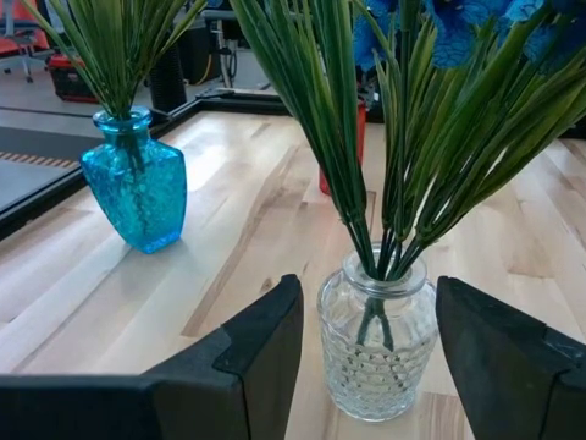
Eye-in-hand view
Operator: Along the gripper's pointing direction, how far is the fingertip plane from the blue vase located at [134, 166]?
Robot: 23 centimetres
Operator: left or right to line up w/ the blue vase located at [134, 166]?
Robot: left
